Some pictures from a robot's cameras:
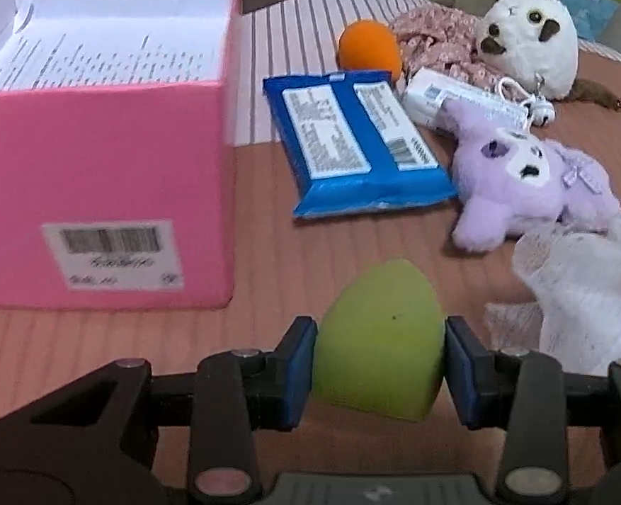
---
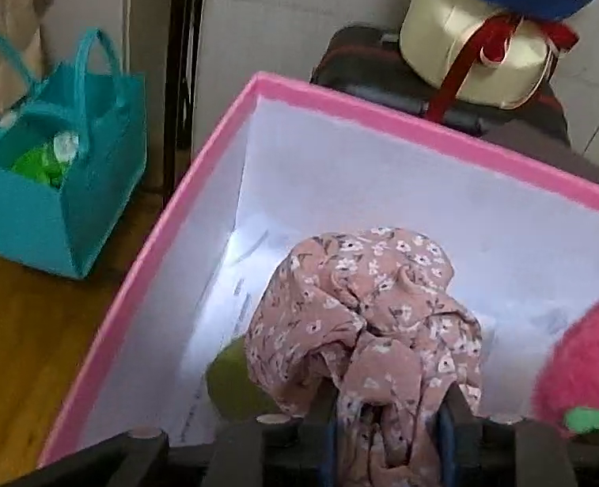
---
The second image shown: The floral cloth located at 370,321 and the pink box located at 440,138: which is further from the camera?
The pink box.
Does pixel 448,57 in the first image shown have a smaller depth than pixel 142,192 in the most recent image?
Yep.
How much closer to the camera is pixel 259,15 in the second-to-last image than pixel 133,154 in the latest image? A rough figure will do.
21 in.
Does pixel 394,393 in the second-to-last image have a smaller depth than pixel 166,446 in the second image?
Nope.
